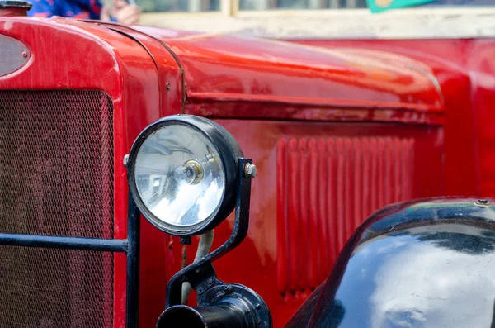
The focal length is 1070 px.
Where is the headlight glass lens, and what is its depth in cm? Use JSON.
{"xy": [179, 177], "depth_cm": 201.7}
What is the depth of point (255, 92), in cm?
249.1
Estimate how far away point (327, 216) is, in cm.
268.1
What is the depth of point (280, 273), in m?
2.548
